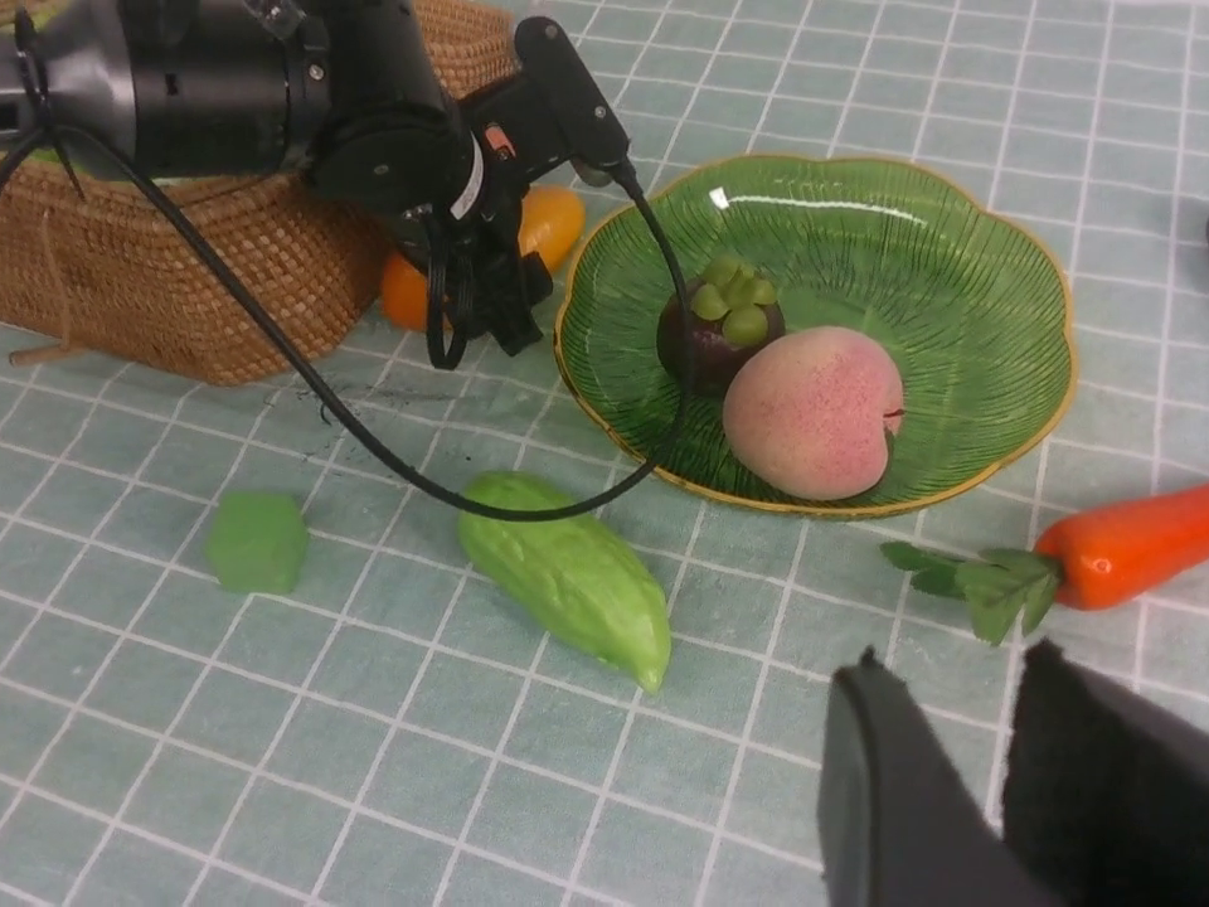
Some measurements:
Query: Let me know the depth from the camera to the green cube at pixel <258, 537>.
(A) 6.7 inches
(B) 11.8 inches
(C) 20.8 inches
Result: (C)
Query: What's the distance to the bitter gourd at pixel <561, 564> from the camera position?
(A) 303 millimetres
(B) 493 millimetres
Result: (B)
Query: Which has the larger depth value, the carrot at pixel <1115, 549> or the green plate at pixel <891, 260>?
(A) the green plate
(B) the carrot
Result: (A)
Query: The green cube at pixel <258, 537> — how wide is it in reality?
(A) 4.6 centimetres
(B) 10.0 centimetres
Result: (A)
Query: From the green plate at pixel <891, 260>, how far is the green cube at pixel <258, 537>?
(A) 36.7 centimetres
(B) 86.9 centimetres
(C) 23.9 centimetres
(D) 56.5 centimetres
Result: (A)
